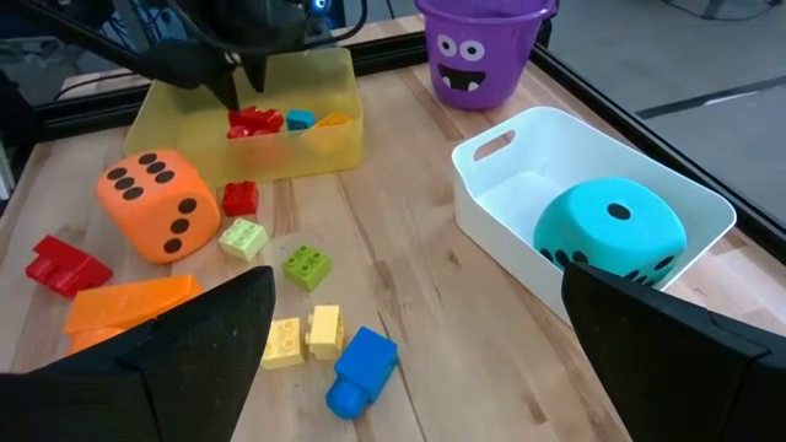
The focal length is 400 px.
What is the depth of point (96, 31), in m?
0.487
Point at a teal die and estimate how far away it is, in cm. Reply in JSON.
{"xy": [610, 233], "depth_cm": 28.3}
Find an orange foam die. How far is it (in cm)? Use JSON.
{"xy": [156, 201], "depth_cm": 34.1}
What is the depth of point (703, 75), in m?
2.225
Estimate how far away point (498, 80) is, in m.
0.494
